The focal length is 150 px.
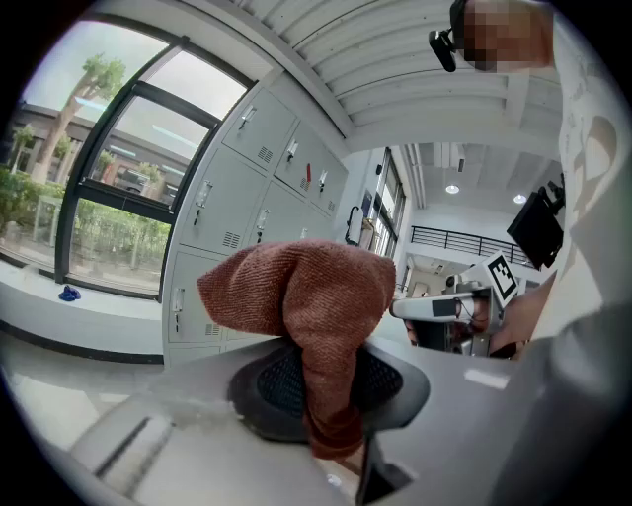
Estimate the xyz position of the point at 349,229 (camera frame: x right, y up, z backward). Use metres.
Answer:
(0.331, 0.297, -1.652)

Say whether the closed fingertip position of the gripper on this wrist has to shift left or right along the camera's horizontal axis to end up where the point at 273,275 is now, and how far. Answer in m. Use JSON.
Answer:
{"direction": "left", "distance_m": 0.032}

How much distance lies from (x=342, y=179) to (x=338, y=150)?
0.92 meters

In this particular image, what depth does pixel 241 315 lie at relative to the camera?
0.08m

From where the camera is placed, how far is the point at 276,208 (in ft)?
2.50

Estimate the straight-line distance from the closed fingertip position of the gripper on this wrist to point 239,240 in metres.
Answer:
0.67

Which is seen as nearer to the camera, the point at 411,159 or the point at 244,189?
the point at 244,189

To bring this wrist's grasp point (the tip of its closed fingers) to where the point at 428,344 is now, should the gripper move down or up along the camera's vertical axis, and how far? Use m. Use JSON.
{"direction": "down", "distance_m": 0.061}

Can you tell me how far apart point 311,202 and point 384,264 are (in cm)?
92.5

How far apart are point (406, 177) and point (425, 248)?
8.691 ft

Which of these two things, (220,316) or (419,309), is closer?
(220,316)

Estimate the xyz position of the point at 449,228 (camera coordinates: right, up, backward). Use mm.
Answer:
(4760, 1003, -4414)

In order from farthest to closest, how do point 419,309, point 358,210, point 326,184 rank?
point 358,210
point 326,184
point 419,309

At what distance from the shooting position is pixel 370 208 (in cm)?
244.4

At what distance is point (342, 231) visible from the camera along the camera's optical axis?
5.648 ft

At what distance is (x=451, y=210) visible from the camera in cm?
440.4

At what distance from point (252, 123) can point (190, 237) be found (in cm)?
61.5

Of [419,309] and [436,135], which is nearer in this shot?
[419,309]

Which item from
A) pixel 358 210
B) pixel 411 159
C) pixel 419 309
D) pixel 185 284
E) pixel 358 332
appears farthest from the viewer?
pixel 411 159

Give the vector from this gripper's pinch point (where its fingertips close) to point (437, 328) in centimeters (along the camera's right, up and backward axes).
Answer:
(13.9, -3.7, -3.7)

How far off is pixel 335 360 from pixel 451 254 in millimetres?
6181

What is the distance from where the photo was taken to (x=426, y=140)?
1.13 m

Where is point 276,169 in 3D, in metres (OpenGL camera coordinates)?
(-0.231, 0.459, -0.710)

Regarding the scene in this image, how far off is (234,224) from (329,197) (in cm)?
68.9

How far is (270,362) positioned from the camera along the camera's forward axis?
0.06 m

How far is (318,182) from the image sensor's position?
0.94 m

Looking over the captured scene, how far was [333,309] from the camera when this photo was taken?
0.220 ft
